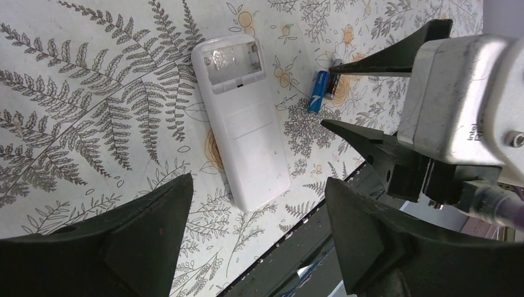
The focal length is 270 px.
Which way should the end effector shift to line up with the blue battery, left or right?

right

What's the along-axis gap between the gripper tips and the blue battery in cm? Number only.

13.7

